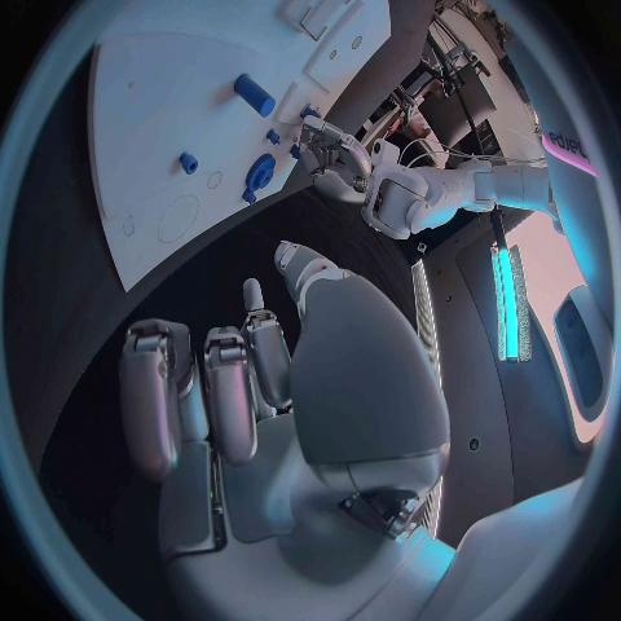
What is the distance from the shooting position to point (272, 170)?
0.273m

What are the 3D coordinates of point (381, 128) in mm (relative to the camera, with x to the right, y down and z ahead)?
(696, -1348, 1189)

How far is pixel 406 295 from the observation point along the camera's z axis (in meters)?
2.100

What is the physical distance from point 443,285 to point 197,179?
2619mm

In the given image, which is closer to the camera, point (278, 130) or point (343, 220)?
point (278, 130)

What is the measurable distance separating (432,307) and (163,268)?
247.1 cm

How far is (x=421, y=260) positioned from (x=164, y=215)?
3.245 metres

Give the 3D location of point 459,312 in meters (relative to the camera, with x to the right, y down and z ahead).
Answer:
(1.708, 0.020, 1.483)

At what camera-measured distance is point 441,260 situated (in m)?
2.125

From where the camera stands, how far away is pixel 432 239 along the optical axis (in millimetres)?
2350

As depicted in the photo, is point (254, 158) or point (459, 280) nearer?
point (254, 158)

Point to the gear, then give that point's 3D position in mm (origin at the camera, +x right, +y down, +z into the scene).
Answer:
(260,172), at (-77, -189, 258)

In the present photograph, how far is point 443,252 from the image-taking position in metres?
2.169

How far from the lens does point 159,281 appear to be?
9.69 inches

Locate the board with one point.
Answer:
(154, 92)

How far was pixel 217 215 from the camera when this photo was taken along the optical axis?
0.264m

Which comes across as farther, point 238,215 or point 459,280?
point 459,280

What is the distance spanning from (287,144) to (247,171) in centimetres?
10.0

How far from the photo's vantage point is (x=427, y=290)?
2088 mm
